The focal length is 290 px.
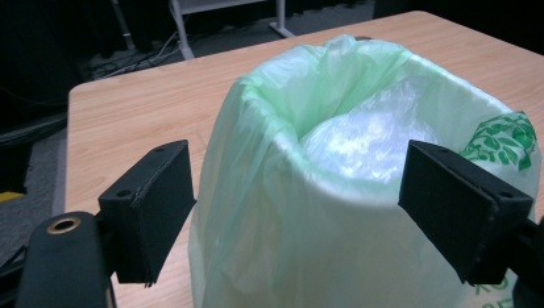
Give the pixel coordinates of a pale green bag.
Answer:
[291,246]

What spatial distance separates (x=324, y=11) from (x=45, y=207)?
2.421m

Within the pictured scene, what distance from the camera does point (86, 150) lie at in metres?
0.365

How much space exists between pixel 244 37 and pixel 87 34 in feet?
3.414

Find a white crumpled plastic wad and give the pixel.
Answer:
[370,137]

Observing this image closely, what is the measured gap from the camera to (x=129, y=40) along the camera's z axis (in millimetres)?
2017

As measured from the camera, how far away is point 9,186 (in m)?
1.133

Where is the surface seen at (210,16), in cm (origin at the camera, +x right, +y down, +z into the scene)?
(-46.5, -103.5, 214.7)

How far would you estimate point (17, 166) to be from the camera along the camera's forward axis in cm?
121.2

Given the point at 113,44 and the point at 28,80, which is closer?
the point at 28,80

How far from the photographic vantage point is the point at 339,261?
113 millimetres

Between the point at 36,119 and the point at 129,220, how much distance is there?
5.487ft

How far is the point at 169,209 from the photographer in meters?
0.083

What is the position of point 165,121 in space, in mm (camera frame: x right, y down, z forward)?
(-150, -45, 404)

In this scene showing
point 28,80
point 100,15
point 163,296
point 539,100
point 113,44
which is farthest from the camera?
point 113,44

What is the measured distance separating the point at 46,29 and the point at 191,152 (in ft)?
4.305

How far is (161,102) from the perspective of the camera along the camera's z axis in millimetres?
440

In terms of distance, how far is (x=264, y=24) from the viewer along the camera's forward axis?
2.369m

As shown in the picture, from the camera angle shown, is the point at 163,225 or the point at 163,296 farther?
the point at 163,296
